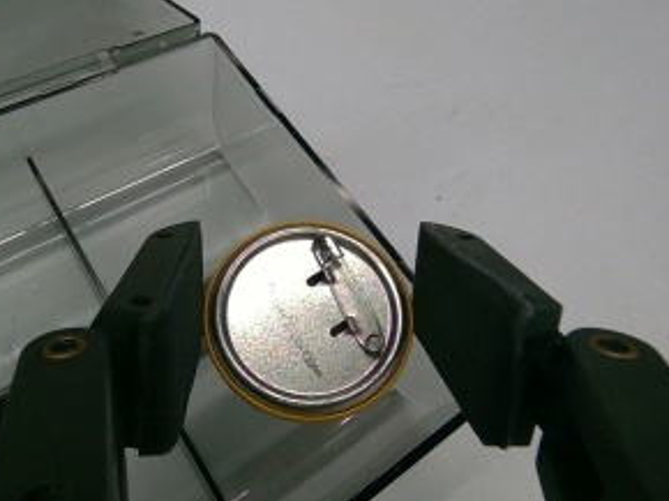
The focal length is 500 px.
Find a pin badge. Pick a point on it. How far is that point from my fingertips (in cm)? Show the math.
Where the fingertips would meet: at (321, 267), depth ≈ 11.2 cm
Pin badge: at (310, 322), depth ≈ 10.4 cm
Ahead = object depth − fingertip depth = 10.4 − 11.2 = -0.8 cm
Right of the fingertips ≈ -0.3 cm
Down from the fingertips ≈ 1.1 cm
Straight-line distance = √(ahead² + right² + down²) = √((-0.8)² + (-0.3)² + 1.1²) = 1.4 cm
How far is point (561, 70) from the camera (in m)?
0.22
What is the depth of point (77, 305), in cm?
14.9
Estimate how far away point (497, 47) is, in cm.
22.4
